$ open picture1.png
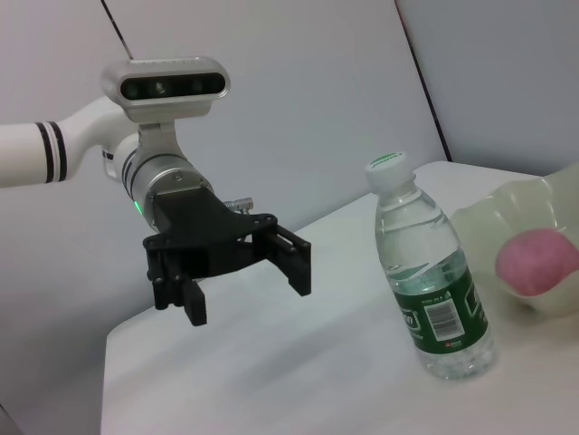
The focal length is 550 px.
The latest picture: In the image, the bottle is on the right.
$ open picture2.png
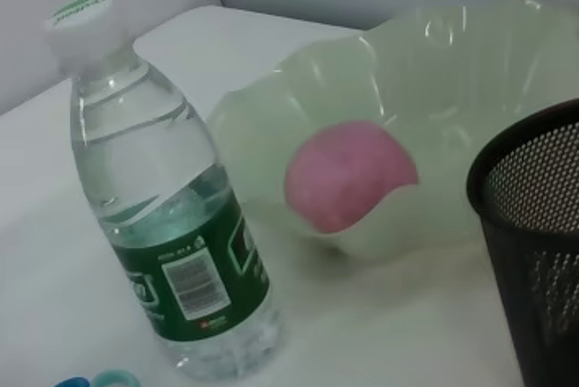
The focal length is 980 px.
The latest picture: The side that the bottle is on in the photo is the left.
